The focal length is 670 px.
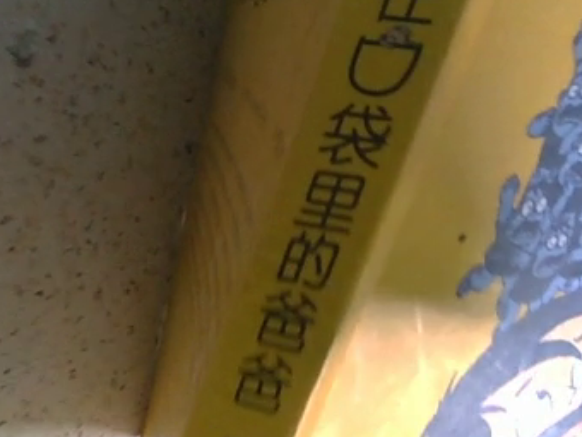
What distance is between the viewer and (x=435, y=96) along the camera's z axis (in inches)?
2.80

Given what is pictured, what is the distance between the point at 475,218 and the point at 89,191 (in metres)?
0.119

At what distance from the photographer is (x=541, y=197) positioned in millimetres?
91

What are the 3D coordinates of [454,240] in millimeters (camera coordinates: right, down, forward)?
(20, 3, 85)

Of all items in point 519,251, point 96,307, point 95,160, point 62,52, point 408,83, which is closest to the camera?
point 408,83

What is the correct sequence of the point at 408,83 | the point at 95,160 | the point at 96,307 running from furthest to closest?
the point at 96,307
the point at 95,160
the point at 408,83

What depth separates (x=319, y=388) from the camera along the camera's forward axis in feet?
0.262

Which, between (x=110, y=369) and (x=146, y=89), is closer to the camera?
(x=146, y=89)

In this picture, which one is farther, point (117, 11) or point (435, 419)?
point (117, 11)

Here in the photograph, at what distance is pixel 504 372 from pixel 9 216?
11.4cm

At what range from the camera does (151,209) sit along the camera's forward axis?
0.202 metres

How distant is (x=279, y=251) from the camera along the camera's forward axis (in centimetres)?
7.8

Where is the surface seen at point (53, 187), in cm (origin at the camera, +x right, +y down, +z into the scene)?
(-5.9, -0.8, 16.4)

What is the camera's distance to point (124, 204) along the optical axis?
0.190 m

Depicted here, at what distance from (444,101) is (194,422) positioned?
4.8 centimetres

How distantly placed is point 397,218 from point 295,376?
22mm

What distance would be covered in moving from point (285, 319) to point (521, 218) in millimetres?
35

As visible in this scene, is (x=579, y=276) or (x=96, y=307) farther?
(x=96, y=307)

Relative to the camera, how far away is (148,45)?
0.573 ft

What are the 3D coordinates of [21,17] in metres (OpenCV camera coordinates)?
(-0.058, -0.043, 0.138)

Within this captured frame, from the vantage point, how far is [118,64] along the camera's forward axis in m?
0.168

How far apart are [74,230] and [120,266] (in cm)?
2.6

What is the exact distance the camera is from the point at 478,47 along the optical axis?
0.071 metres
